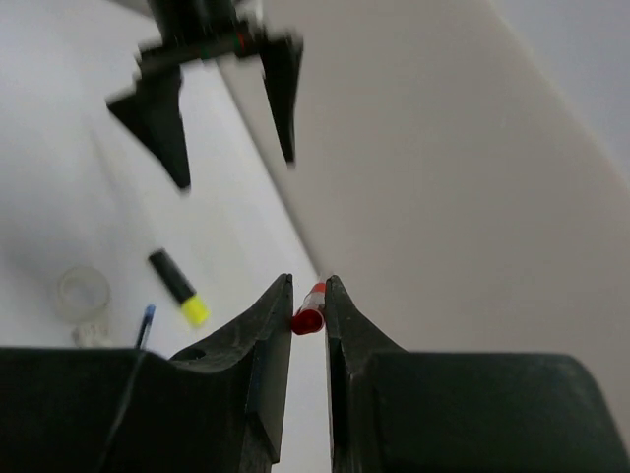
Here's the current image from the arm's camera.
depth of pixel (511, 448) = 2.9 cm.
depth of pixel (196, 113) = 68.6 cm.
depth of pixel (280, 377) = 10.5 cm.
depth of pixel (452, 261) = 65.8 cm.
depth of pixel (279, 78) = 25.5 cm.
